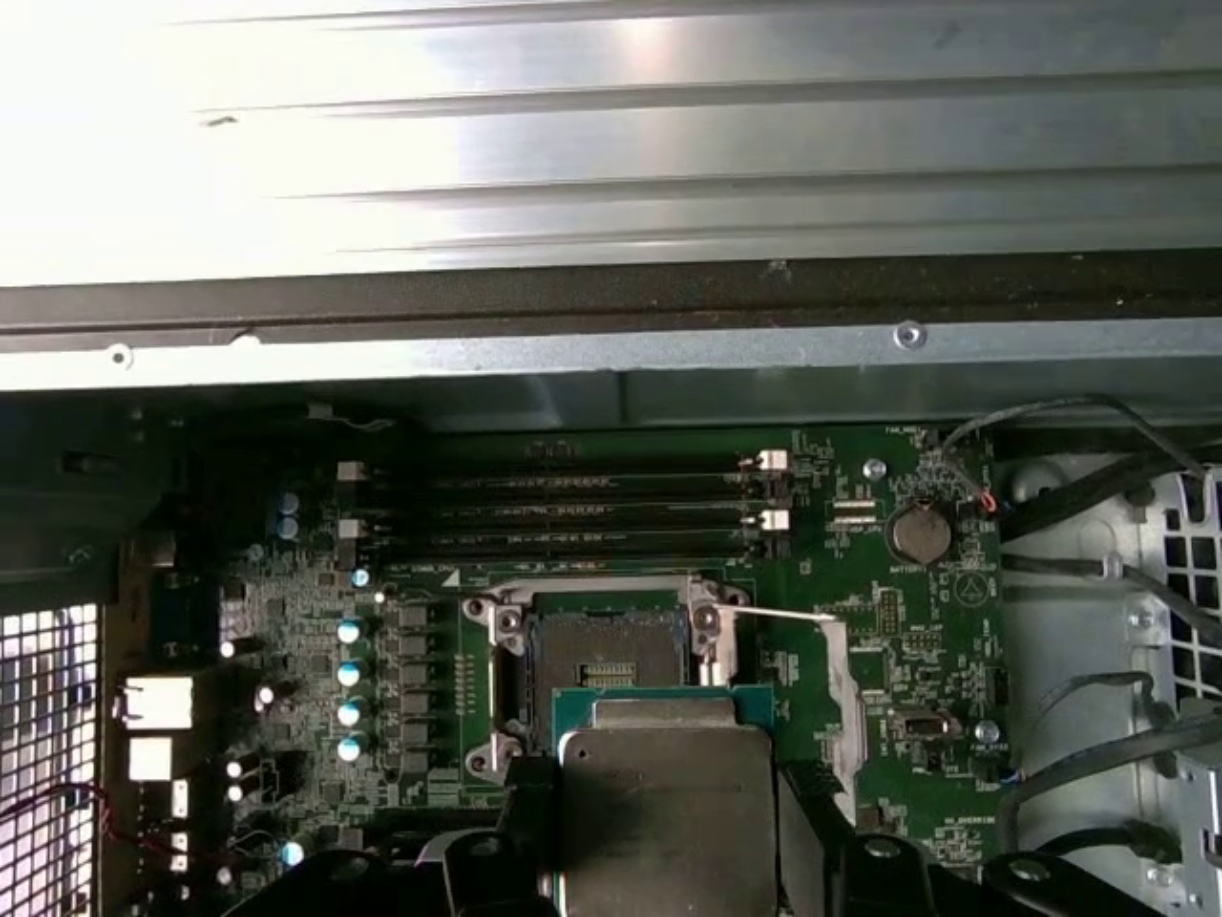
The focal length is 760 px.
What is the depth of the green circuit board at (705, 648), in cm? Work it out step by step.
Actual size ≈ 26.4 cm
Edges: (275, 648), (1001, 648)
Size in the image = 1001 - 275 = 726 px
Depth = focal length · actual size / size in the image = 760 · 26.4 / 726 = 27.6 cm
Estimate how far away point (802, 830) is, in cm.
12.4
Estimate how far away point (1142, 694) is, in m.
0.28
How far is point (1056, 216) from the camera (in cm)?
30.0
